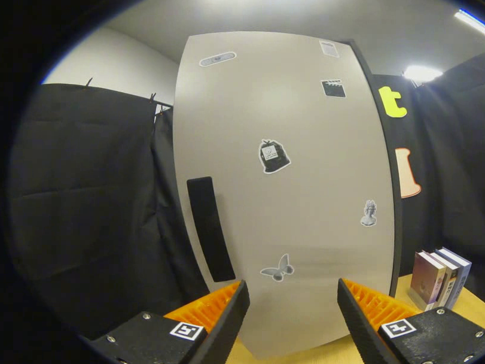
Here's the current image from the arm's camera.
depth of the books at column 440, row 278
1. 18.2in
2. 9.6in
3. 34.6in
2
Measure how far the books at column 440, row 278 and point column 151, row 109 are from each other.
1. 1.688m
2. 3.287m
1
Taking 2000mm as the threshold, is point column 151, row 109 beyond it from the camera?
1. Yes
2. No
2
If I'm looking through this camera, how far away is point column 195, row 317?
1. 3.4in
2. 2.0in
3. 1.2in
1
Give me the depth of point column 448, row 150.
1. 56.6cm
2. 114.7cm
1
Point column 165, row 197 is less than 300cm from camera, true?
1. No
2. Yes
2
